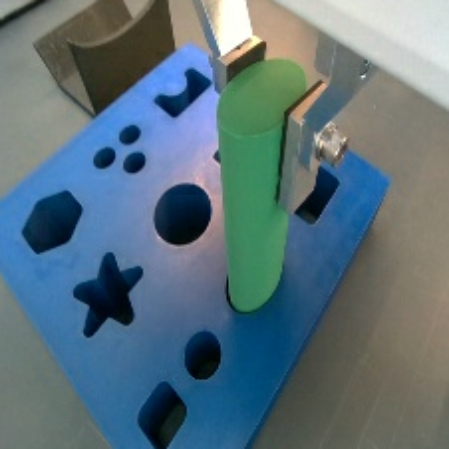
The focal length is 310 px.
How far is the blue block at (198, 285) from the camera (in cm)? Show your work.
Real size: about 23.0 cm
Opposite edges: (32, 174), (298, 352)
Size in the image = sqrt((298 - 32)^2 + (352 - 174)^2) = 320 px
Depth = focal length * real size / size in the image = 310 * 23.0 / 320 = 22.3 cm
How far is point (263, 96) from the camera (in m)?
0.13
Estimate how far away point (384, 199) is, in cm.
29.7
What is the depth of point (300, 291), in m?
0.20
